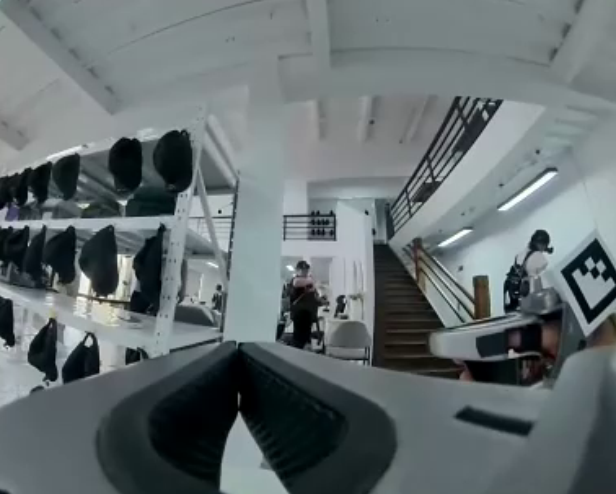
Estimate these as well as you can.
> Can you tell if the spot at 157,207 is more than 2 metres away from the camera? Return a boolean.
false
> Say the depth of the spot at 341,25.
about 1.30 metres
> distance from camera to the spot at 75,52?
about 1.00 metres
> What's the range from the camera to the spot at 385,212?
about 7.70 metres
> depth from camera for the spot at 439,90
about 1.54 metres
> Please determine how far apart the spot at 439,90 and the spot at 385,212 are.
about 6.31 metres
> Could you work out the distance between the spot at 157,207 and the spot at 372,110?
about 6.11 metres
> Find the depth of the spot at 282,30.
about 1.31 metres
